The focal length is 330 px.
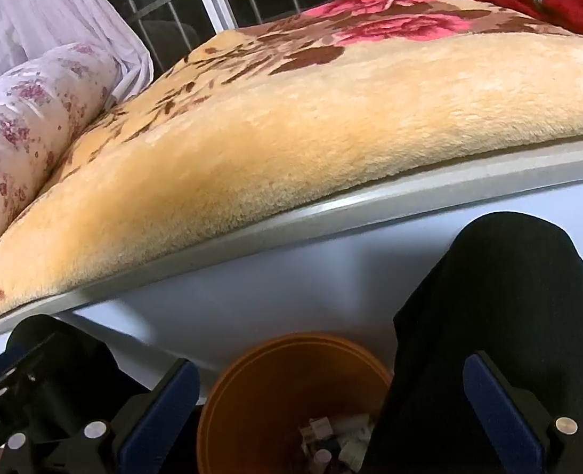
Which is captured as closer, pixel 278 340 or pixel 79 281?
pixel 79 281

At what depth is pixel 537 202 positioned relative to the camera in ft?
0.682

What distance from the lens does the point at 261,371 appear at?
0.384 meters

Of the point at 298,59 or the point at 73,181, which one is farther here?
the point at 298,59

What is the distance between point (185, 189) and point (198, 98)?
0.275 meters

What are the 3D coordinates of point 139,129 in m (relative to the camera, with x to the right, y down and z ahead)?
(-0.226, -0.161, 0.429)

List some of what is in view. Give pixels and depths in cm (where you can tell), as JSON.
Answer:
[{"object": "bin", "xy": [253, 436], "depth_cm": 38.7}, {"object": "trash", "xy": [333, 442], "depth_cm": 43.7}, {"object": "black-clad knee", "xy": [487, 324]}]

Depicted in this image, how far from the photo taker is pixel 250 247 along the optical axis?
9.33 inches

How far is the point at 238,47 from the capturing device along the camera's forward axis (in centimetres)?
61.6

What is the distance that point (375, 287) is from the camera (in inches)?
11.76

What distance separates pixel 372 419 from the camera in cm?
44.1

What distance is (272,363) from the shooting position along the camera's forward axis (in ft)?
1.257

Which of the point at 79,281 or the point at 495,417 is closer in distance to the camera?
the point at 495,417

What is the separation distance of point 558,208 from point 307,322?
0.913 feet

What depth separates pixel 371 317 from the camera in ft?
1.112

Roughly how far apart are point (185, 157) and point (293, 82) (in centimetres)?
9.6

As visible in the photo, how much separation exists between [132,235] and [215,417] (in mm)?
243

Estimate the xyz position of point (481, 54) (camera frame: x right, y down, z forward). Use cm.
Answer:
(12.3, -12.9, 17.1)
